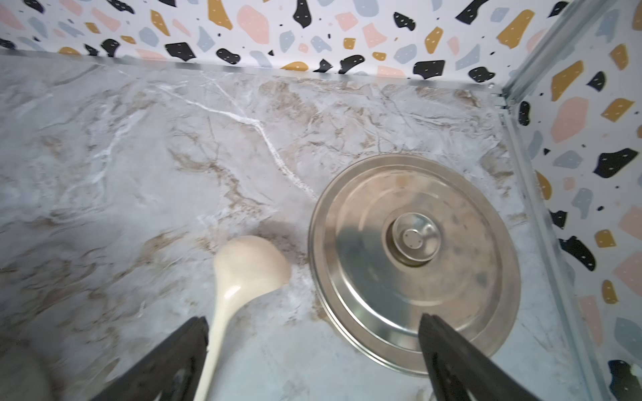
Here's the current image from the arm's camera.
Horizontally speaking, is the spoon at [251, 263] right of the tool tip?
no
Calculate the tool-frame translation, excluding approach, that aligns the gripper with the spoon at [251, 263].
left by 2.5 in and down by 2.4 in
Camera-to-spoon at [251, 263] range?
approx. 8.5 in
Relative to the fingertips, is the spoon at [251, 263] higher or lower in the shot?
higher
